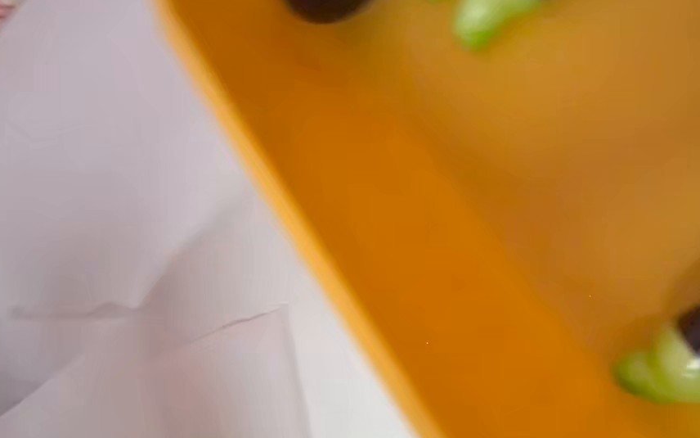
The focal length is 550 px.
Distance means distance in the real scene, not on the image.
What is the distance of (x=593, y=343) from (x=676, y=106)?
0.245 ft

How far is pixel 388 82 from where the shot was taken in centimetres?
23.2

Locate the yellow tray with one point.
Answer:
(441, 313)

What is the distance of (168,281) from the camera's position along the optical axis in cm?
32.9

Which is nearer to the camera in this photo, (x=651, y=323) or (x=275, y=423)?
(x=651, y=323)

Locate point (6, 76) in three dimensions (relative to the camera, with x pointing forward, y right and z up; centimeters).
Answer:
(47.7, -23.5, 9.0)

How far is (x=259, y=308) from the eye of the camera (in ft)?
0.915

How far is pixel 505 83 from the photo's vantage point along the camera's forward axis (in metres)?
0.200

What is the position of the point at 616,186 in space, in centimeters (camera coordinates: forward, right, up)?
(16.8, 8.7, 1.1)

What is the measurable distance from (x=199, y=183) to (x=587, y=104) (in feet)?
0.686

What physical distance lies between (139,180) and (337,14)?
0.173 metres

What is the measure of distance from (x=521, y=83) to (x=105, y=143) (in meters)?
0.275

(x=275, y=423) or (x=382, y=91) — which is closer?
(x=382, y=91)

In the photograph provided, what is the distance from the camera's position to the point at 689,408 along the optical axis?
0.469ft

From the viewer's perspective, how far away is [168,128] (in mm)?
341

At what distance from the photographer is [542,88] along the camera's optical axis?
0.623ft

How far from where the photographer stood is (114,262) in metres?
0.366
